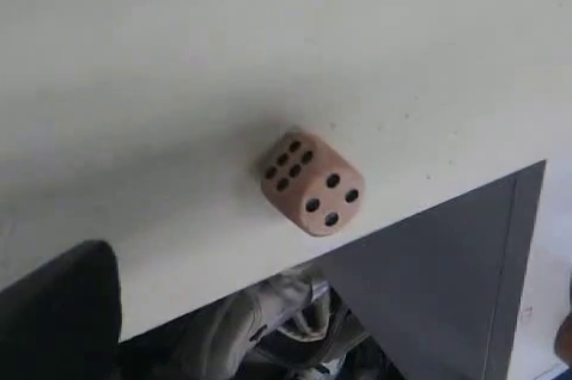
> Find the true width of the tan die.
0.03 m
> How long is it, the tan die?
0.04 m
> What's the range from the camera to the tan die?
0.20 m
